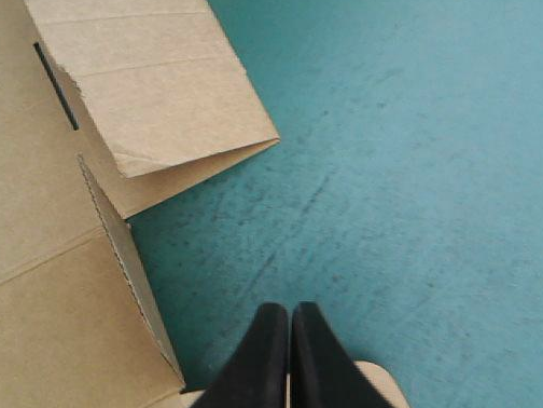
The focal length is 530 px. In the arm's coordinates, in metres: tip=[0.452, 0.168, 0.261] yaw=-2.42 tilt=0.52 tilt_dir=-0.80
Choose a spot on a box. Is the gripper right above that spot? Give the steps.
Box: at (24, 325)
Where the gripper would land: (290, 310)
Error right in the image ≈ -0.148 m
Error up in the image ≈ -0.011 m
Image right, in the arm's axes = (cos(yaw), sin(yaw)) = (cos(-2.42), sin(-2.42)) = (-0.751, -0.661)
Image up, in the arm's axes = (-sin(yaw), cos(yaw)) = (0.661, -0.751)
Move = error right · image right + error up · image up = -0.148 · (-0.751, -0.661) + (-0.011) · (0.661, -0.751) = (0.104, 0.106) m
Goal = tip + move = (0.452, 0.168) + (0.104, 0.106) = (0.556, 0.274) m
Distance to move = √(0.104² + 0.106²) = 0.148 m
Lined up (within 0.02 m)? 0.148 ≥ 0.02, so no
